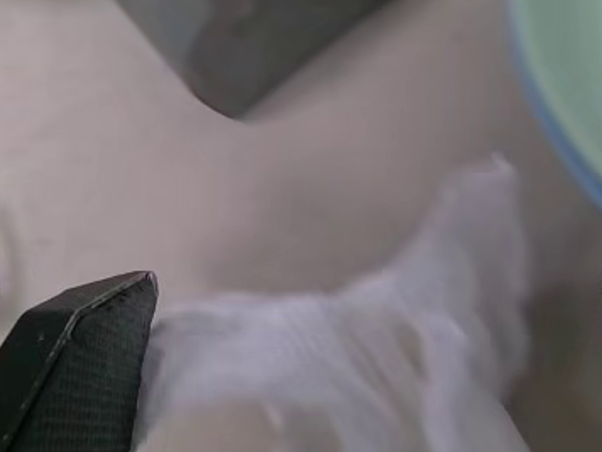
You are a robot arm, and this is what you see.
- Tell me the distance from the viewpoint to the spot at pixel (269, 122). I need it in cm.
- 18.2 centimetres
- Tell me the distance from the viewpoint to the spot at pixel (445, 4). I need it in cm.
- 18.0 centimetres
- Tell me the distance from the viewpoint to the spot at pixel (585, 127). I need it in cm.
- 12.6 centimetres
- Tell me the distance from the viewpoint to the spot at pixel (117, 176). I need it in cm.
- 19.3 centimetres
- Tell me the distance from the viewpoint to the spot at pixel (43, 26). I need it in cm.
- 24.3 centimetres
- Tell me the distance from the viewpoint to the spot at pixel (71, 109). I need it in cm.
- 21.5 centimetres
